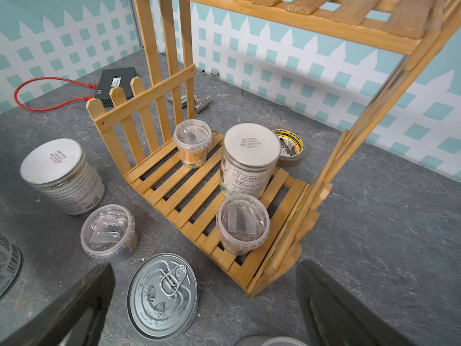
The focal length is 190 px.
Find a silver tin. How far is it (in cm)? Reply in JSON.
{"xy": [162, 292], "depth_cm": 21.1}
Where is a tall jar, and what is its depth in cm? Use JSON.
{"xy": [251, 142], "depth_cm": 29.0}
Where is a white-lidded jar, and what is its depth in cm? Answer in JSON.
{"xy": [57, 171], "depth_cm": 28.4}
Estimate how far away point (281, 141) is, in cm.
45.1
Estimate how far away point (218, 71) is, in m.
0.664
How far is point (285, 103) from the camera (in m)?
0.584
